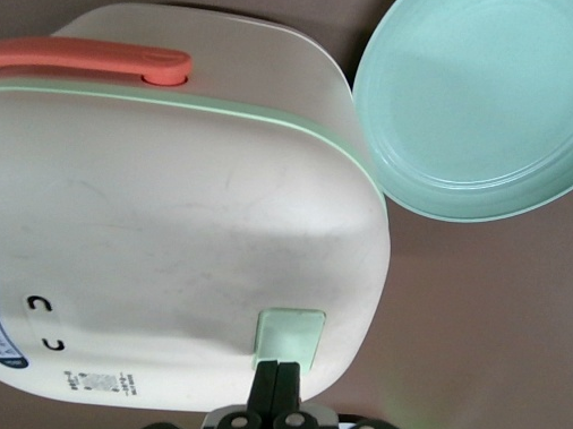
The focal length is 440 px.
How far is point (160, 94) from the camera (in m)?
0.147
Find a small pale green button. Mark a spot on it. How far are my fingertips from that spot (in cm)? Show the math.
Where the fingertips would meet: at (282, 373), depth ≈ 15.5 cm
Small pale green button: at (288, 331), depth ≈ 17.1 cm
Forward = object depth − fingertip depth = 17.1 − 15.5 = 1.6 cm
Right of the fingertips ≈ 0.1 cm
Down from the fingertips ≈ -1.1 cm
Total distance = √(forward² + right² + down²) = √(1.6² + 0.1² + (-1.1)²) = 1.9 cm
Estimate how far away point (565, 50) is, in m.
0.281
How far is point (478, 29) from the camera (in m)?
0.272
